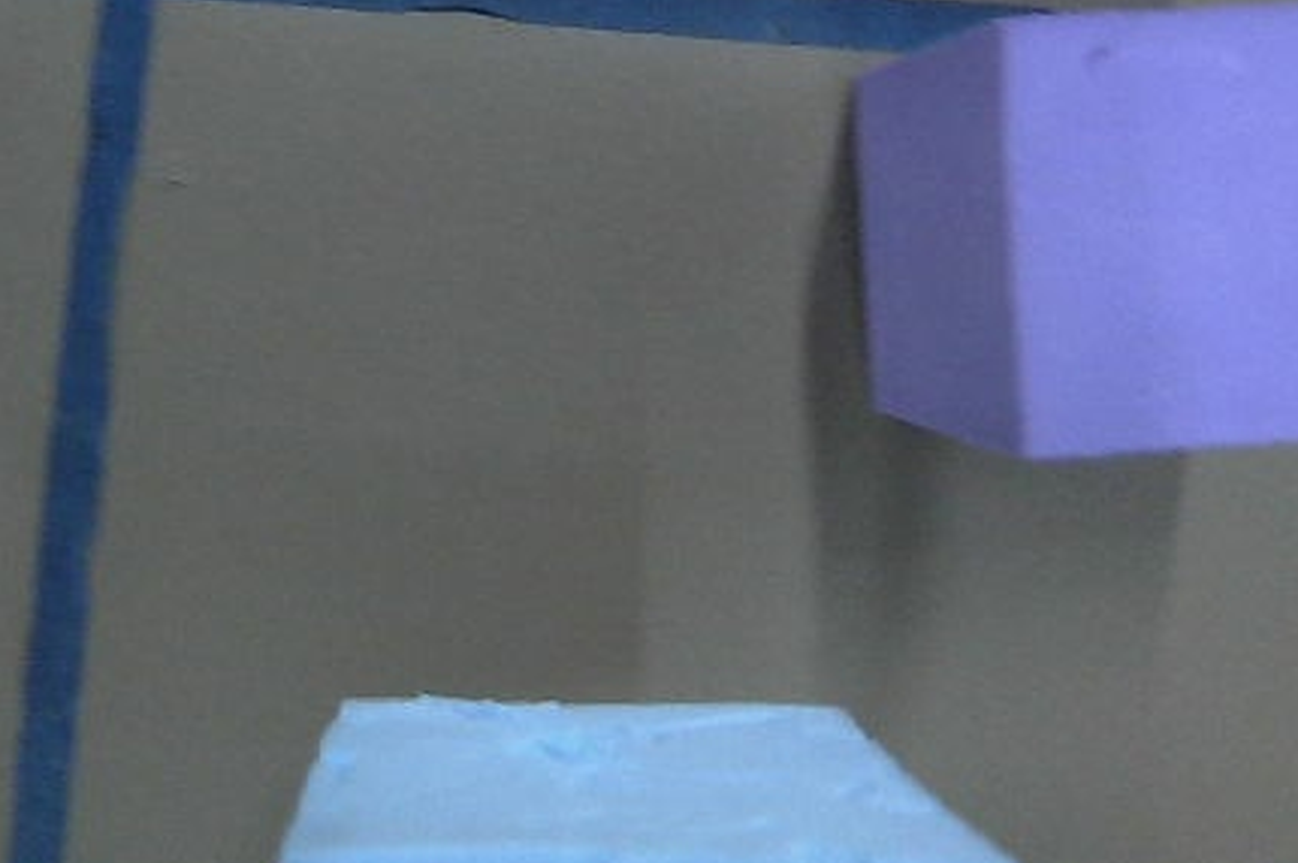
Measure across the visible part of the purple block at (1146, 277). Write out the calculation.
Physical span ≈ 5.8 cm
Opposite edges: (1135, 14), (1154, 448)
Span in the image = √((1154 - 1135)² + (448 - 14)²) = 434 px
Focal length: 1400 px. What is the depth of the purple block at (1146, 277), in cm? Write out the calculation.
Depth = focal length × physical span / span in the image = 1400 × 5.8 / 434 = 18.7 cm
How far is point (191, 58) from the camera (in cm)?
24.0
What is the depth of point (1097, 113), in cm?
18.7
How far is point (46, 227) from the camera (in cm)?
23.8
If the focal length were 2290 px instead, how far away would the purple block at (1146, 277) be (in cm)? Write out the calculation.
Depth = focal length × physical span / span in the image = 2290 × 5.8 / 434 = 30.6 cm
